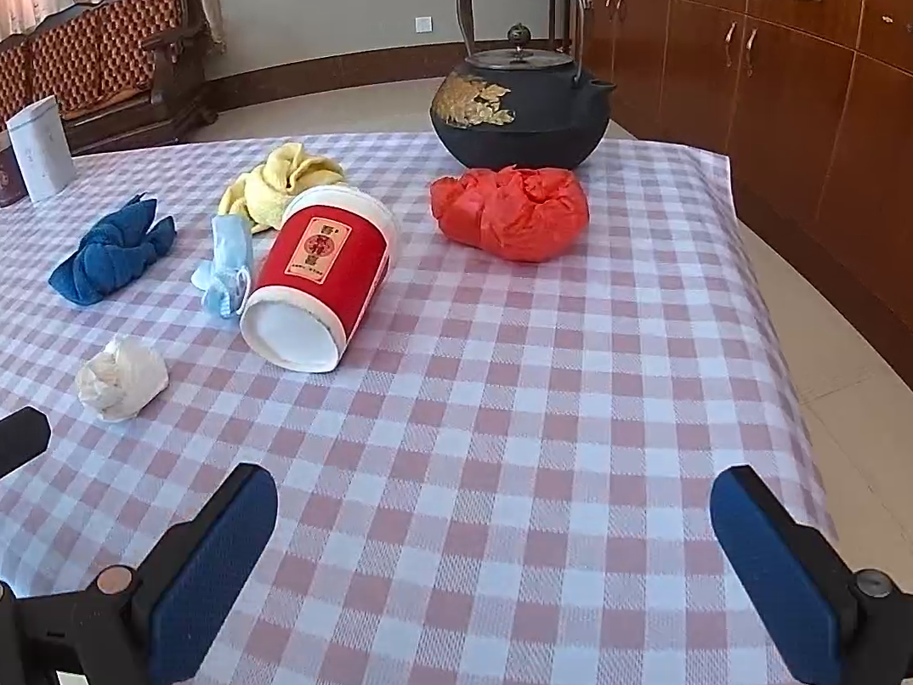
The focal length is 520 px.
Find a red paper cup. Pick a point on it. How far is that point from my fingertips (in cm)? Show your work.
Where the fingertips would meet: at (497, 460), depth ≈ 12.9 cm
Red paper cup: at (332, 251), depth ≈ 23.5 cm
Ahead = object depth - fingertip depth = 23.5 - 12.9 = 10.6 cm
Right of the fingertips ≈ -7.6 cm
Down from the fingertips ≈ -6.7 cm
Total distance = √(ahead² + right² + down²) = √(10.6² + (-7.6)² + (-6.7)²) = 14.7 cm
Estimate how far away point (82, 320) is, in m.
0.286
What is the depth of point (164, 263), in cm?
34.0
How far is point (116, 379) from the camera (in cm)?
20.5
